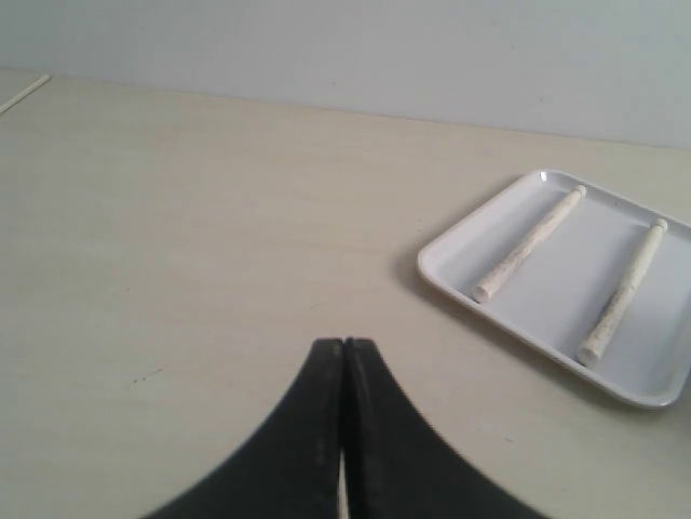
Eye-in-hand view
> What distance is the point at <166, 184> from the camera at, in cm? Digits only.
48.8
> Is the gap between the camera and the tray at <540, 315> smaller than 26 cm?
Nope.
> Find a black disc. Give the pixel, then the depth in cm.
Black disc not visible.
